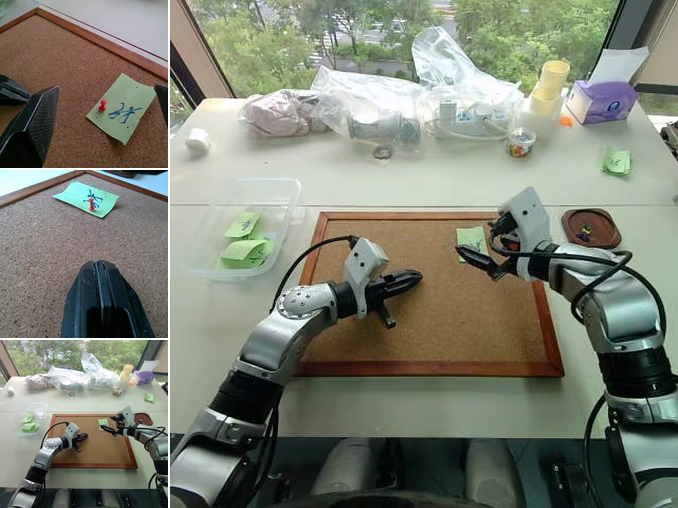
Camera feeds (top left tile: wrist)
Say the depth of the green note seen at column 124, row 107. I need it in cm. 15.1 centimeters.
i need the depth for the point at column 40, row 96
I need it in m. 0.077 meters.
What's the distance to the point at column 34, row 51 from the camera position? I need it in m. 0.232 meters.
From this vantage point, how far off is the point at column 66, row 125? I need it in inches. 5.9 inches.
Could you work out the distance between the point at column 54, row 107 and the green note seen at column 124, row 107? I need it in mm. 88 millimeters.
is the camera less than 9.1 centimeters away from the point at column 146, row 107 No.
